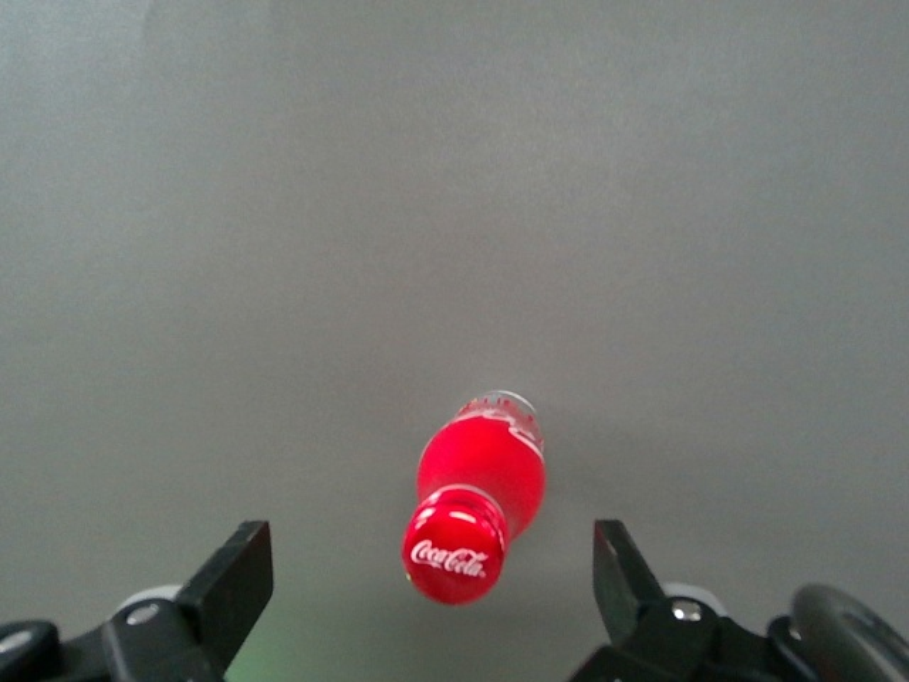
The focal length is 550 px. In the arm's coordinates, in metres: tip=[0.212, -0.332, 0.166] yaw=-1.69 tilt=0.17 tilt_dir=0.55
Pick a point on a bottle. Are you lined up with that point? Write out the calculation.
Bottle: at (480, 472)
Where the gripper would land: (426, 529)
Offset right in the picture ≈ 0.012 m
Offset up in the picture ≈ 0.008 m
Picture right, in the arm's axes = (cos(yaw), sin(yaw)) = (cos(-1.69), sin(-1.69)) = (-0.119, -0.993)
Picture up, in the arm's axes = (-sin(yaw), cos(yaw)) = (0.993, -0.119)
Move = offset right * picture right + offset up * picture up = 0.012 * (-0.119, -0.993) + 0.008 * (0.993, -0.119) = (0.007, -0.013) m
Goal = tip + move = (0.212, -0.332) + (0.007, -0.013) = (0.219, -0.345) m
Distance to move = sqrt(0.007^2 + (-0.013)^2) = 0.015 m
Lined up (within 0.02 m)? 0.015 < 0.02, so yes
